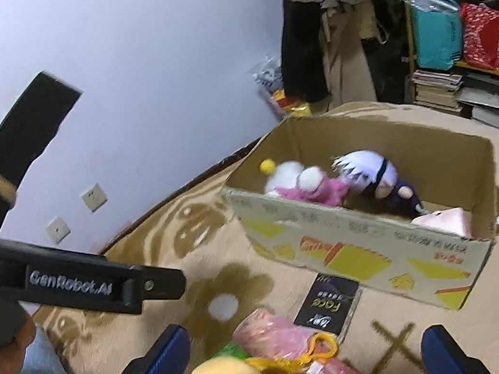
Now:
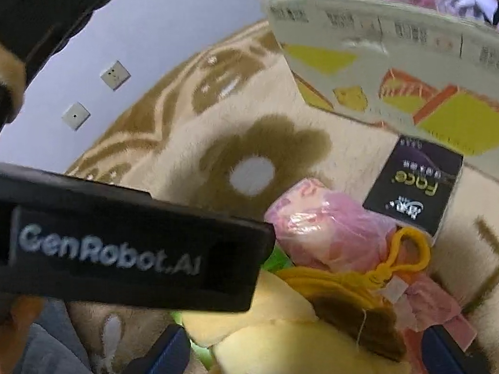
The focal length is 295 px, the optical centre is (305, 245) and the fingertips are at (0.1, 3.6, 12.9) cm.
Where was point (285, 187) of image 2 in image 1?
[245, 314]
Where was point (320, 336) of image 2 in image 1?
out of view
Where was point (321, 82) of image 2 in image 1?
[265, 242]
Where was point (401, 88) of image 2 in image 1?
[312, 246]
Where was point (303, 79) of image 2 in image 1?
[254, 239]
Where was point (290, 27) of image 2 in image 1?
[242, 210]
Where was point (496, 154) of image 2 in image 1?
[379, 276]
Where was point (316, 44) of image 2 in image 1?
[259, 220]
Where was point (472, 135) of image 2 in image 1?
[360, 268]
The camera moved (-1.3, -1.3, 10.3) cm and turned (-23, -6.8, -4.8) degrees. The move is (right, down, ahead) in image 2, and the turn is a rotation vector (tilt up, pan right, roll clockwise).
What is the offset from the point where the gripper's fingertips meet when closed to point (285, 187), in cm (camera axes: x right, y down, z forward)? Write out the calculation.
In image 1: (245, 314)
Lens distortion: small
With the camera's turn undone = (245, 314) rotated by (23, 6.8, 4.8) degrees = (281, 190)
Shift in x = 281 - 285 = -4 px, too small to triangulate
Depth by eye ≈ 18.3 cm
Right of the camera = (x - centre x) × depth / focal length = (285 - 305) × 18.3 / 295 = -1.2 cm
Down from the camera = (y - centre y) × depth / focal length = (187 - 245) × 18.3 / 295 = -3.6 cm
Offset = (right, down, depth) - fingertips = (-1.2, -3.6, 18.3) - (0.1, 3.6, 12.9) = (-1.3, -7.2, 5.4) cm
Between the fingers? no
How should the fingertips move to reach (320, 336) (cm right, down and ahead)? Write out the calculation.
In image 1: out of view, so can't triangulate
Depth by eye ≈ 9.8 cm
Right of the camera = (x - centre x) × depth / focal length = (320 - 305) × 9.8 / 295 = 0.5 cm
Down from the camera = (y - centre y) × depth / focal length = (336 - 245) × 9.8 / 295 = 3.0 cm
Offset = (right, down, depth) - fingertips = (0.5, 3.0, 9.8) - (0.1, 3.6, 12.9) = (0.4, -0.6, -3.1) cm
Between the fingers? maybe
